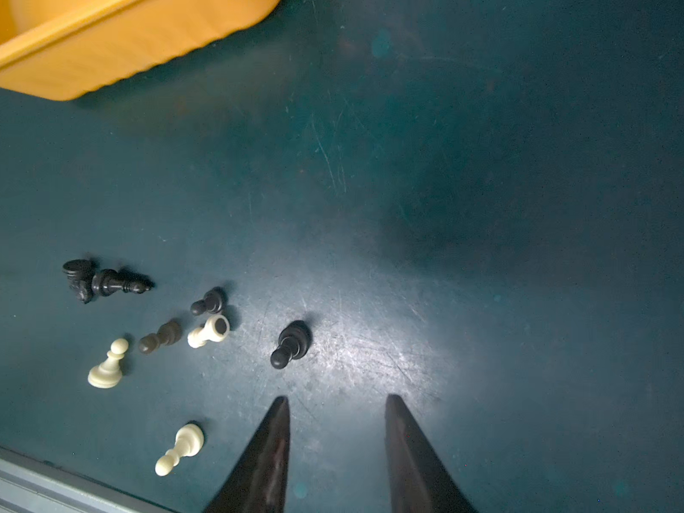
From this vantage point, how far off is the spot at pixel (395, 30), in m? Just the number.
0.172
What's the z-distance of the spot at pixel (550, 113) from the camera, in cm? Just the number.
16.2
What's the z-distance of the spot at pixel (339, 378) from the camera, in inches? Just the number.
7.8
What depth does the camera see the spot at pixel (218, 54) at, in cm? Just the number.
19.4
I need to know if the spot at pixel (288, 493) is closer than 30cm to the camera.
Yep
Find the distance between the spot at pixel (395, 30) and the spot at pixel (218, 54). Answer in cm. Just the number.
12.0
